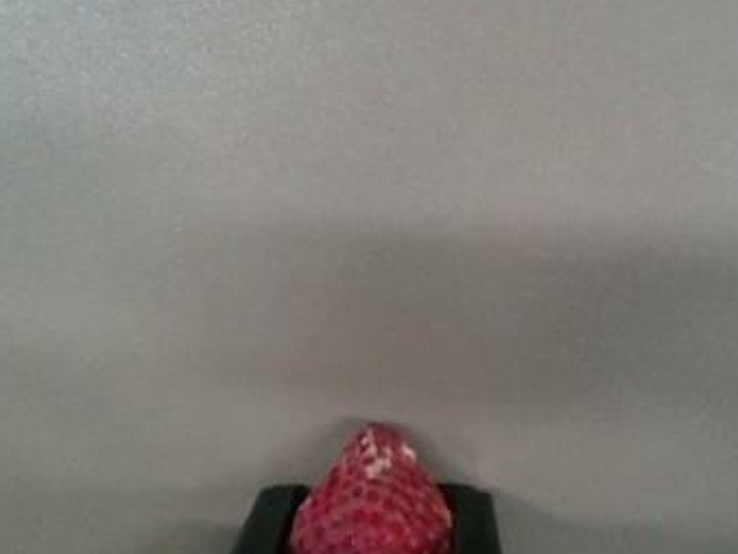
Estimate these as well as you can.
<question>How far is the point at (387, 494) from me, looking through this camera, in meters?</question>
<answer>I'd say 0.141 m.</answer>
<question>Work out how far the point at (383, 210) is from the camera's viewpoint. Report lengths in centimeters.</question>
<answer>The point at (383, 210) sits about 14.9 cm away.</answer>
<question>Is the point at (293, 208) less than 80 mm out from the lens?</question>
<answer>no</answer>
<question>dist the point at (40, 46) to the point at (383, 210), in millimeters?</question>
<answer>About 65 mm.</answer>
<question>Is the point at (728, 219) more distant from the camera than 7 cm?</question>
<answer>yes</answer>
